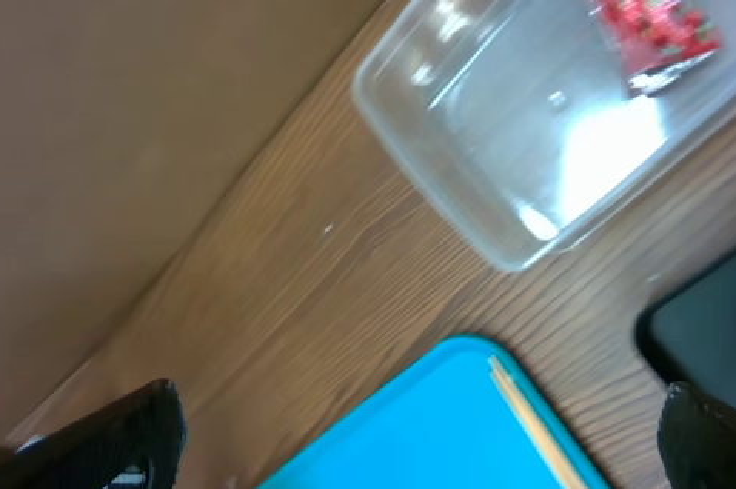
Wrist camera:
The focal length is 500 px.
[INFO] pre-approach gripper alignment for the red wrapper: Right by 17.0 centimeters, up by 4.7 centimeters.
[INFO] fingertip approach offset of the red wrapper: 29.7 centimeters.
